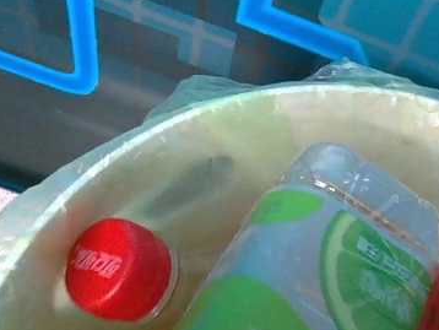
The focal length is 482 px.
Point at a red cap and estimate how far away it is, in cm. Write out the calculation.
Position in the image: (119, 269)
Opposite edges: (71, 250), (166, 292)
Size in pixels = sqrt((166 - 71)^2 + (292 - 250)^2) = 104 px
Physical size ≈ 3.0 cm
Distance from the camera = focal length * physical size / size in pixels = 482 * 3.0 / 104 = 13.9 cm
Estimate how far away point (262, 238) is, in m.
0.134
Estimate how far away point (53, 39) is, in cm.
31.2
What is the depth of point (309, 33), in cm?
26.5
